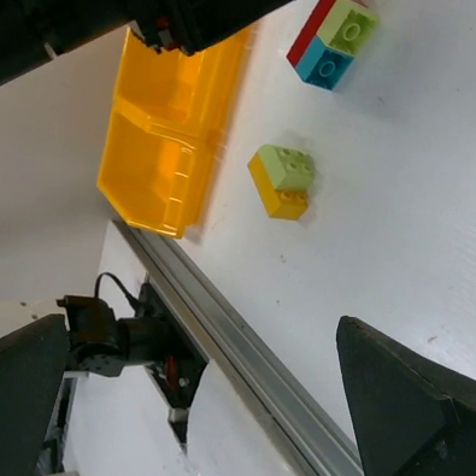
In reality, the pale green lego at 289,166 is 41 mm wide.
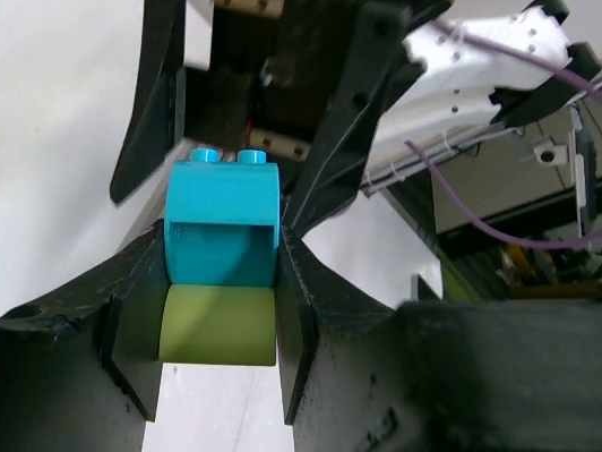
In reality, the teal-blue lego is 32 mm wide.
